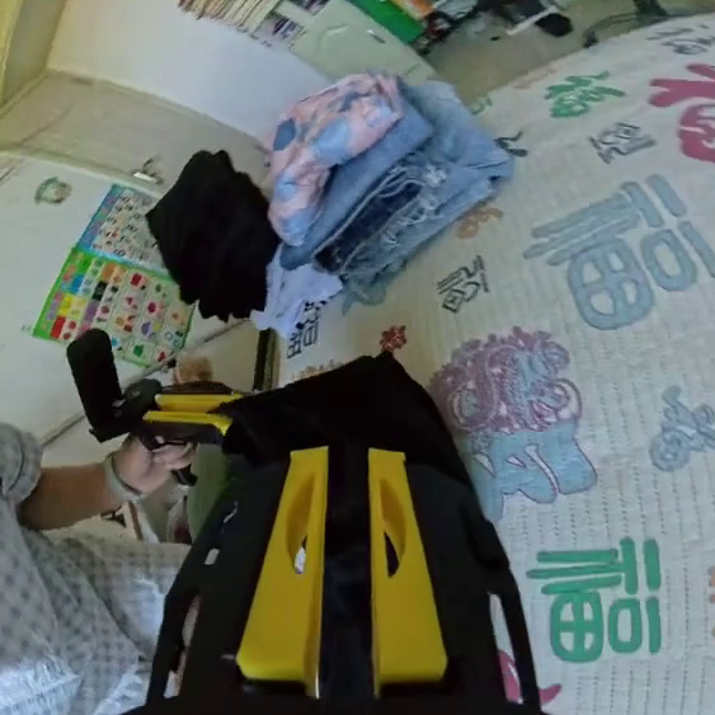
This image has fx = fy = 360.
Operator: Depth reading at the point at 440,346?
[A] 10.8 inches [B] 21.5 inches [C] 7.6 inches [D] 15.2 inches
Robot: [D] 15.2 inches
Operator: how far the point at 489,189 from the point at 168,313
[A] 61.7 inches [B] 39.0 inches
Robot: [A] 61.7 inches
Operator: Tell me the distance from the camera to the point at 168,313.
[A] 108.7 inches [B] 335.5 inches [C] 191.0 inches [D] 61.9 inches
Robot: [D] 61.9 inches
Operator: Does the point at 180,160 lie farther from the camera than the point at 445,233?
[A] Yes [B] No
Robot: [A] Yes
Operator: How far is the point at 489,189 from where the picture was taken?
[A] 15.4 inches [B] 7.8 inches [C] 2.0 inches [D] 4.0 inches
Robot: [A] 15.4 inches
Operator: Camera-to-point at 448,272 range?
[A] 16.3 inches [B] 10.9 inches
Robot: [A] 16.3 inches
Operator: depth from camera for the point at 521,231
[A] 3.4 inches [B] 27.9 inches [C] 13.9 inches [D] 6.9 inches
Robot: [C] 13.9 inches
